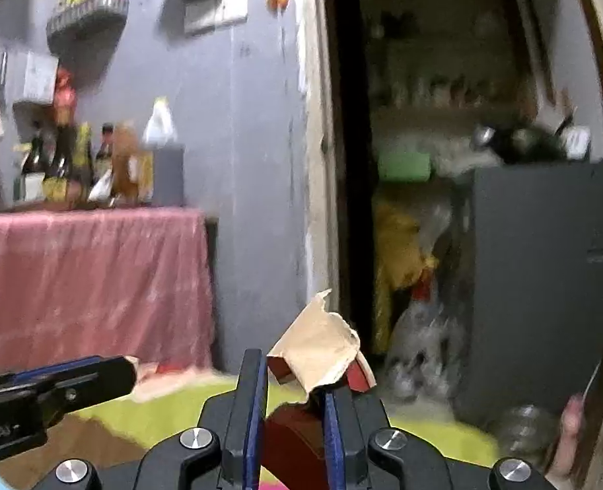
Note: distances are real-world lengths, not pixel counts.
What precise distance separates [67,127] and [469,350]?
1.240m

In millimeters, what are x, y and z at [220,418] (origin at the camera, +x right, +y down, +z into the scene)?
(-18, 40, 86)

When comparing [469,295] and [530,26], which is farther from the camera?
[530,26]

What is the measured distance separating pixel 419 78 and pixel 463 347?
1.393 m

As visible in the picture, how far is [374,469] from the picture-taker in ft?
0.237

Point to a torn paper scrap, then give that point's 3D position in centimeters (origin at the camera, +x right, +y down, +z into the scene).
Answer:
(317, 343), at (0.5, 2.9, 11.6)

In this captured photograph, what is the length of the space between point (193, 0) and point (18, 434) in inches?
40.85

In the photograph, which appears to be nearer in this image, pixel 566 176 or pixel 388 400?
pixel 566 176

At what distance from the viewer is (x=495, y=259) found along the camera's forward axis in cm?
104.2

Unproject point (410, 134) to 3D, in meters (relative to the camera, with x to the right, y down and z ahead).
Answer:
(0.551, -0.558, 1.948)

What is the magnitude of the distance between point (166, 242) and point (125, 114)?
47.9 cm

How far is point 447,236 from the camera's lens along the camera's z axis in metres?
1.646

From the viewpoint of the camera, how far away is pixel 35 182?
80.0 centimetres

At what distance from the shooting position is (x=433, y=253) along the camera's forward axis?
1719 mm

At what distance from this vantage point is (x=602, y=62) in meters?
0.669

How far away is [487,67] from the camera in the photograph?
179.2cm

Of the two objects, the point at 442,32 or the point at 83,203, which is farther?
the point at 442,32

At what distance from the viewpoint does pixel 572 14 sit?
42.38 inches
